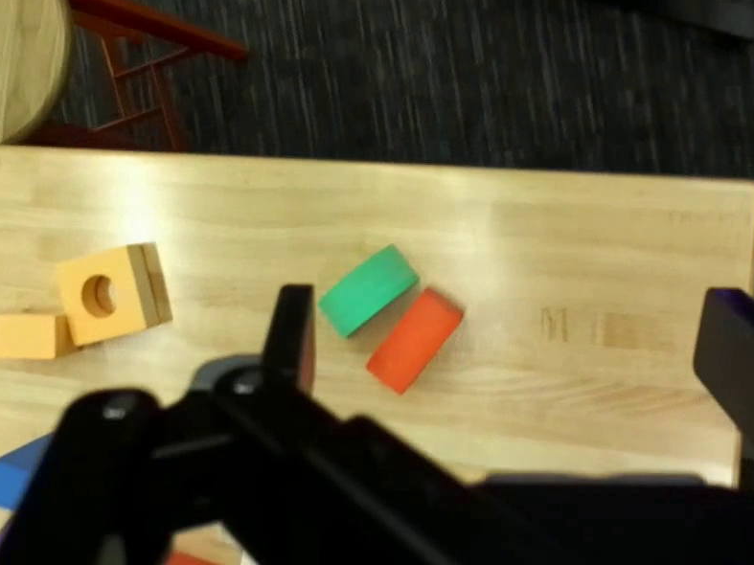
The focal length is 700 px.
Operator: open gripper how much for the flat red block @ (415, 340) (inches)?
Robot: 1.5 in
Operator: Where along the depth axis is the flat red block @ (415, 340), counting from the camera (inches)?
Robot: 21.1 in
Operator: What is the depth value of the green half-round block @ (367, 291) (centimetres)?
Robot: 54.3 cm
